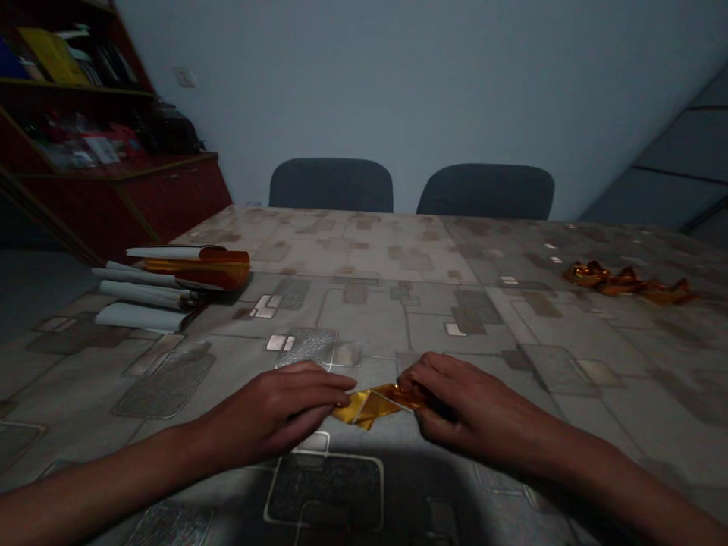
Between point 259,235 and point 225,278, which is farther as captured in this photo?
point 259,235

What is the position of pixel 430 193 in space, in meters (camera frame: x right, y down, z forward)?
(0.204, -0.330, 0.747)

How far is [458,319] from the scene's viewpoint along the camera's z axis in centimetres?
36.5

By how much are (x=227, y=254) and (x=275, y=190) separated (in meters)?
0.478

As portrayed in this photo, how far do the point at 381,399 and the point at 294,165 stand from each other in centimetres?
77.5

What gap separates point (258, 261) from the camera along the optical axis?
465 mm

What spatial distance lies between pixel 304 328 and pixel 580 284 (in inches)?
19.94

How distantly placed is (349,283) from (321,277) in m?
0.056

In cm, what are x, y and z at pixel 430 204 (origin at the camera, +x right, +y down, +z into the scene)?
(20.8, -28.7, 76.1)

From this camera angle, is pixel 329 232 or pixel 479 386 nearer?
pixel 479 386

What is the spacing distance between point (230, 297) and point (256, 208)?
47.1 cm

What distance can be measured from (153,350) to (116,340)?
2.23 inches

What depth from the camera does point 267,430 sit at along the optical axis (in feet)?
0.596

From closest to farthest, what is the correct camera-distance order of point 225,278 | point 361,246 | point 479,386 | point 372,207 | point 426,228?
point 479,386 → point 225,278 → point 361,246 → point 426,228 → point 372,207

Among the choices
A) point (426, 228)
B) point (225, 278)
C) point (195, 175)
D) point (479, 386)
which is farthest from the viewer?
point (195, 175)

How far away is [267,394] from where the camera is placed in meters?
0.193

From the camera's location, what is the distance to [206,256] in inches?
14.97

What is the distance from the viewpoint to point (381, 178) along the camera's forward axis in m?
0.727

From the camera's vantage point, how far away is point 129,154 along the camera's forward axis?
4.032 ft

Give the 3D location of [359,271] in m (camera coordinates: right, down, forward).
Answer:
(-0.010, -0.003, 0.455)

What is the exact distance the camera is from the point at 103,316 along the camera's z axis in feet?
1.032

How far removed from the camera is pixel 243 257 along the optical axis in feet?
1.272

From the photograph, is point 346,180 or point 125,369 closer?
point 125,369
